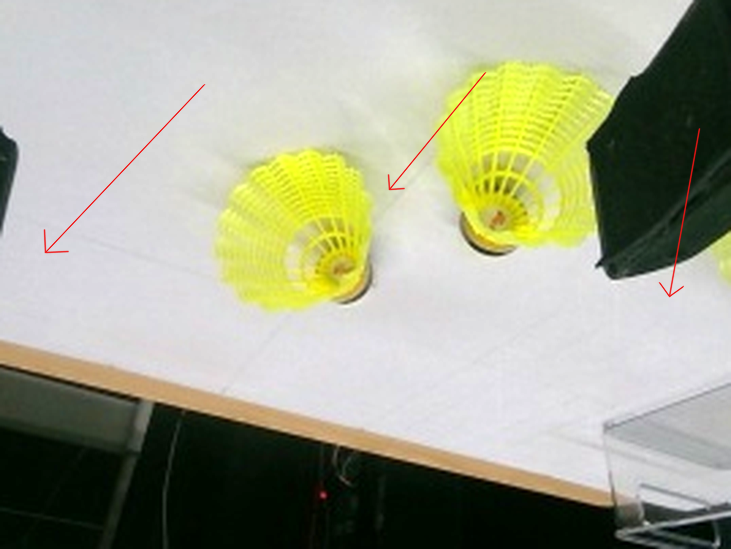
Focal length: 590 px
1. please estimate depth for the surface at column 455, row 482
166.8 cm or so.
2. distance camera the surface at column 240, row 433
Approximately 165.5 cm.
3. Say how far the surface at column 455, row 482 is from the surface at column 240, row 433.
About 62.0 cm.
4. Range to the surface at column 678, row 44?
Roughly 6.7 cm from the viewpoint.
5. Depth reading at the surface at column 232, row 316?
The camera is 34.2 cm from the surface at column 232, row 316.
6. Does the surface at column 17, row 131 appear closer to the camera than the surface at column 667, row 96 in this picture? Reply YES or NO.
NO
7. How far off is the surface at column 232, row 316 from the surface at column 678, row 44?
Roughly 30.1 cm.
